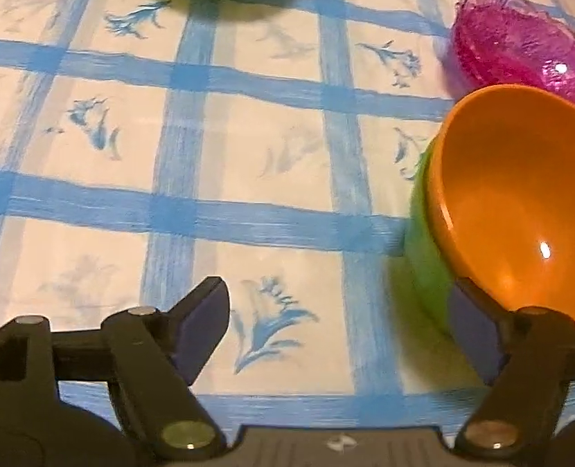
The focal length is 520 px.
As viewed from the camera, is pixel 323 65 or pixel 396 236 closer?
pixel 396 236

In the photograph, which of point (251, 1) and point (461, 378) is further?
point (251, 1)

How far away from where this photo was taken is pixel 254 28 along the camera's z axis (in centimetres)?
40.1

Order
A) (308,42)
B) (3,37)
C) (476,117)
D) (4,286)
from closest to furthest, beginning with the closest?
(4,286) → (476,117) → (3,37) → (308,42)

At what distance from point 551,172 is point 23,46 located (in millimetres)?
389

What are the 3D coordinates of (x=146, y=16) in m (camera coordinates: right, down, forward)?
(-0.118, -0.171, 0.381)

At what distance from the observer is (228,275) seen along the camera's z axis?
0.289 m

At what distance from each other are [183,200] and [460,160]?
0.168 m

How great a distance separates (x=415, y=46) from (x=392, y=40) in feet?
0.073

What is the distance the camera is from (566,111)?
0.899 ft

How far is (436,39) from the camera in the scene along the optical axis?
1.486 ft

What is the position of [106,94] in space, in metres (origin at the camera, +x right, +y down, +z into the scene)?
(-0.127, -0.092, 0.333)

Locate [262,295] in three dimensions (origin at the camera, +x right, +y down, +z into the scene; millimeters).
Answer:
(-14, 34, 288)

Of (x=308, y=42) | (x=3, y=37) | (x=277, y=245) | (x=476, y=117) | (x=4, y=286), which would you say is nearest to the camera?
(x=4, y=286)

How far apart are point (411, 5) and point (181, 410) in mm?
501

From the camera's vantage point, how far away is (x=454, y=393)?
10.96 inches

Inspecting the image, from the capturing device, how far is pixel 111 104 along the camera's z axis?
1.081ft

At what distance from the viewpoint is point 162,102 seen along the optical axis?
341 mm

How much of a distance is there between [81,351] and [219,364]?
0.173 m

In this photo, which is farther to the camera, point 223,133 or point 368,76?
point 368,76

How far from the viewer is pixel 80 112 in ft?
1.049

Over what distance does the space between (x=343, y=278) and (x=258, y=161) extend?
0.310ft

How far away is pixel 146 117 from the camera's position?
33.1 cm
